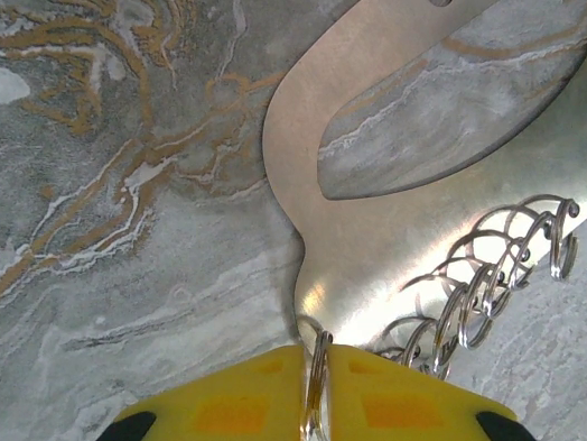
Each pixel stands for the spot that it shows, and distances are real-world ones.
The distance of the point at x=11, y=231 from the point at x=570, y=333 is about 148 mm.
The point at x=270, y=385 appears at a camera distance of 74 mm.
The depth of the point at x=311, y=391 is 103 mm.
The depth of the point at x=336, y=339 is 109 mm.
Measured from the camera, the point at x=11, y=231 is 88 mm away.
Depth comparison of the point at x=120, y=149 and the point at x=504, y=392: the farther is the point at x=504, y=392.
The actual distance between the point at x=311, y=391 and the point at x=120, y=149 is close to 68 mm.
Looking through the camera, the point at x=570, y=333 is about 129 mm away.
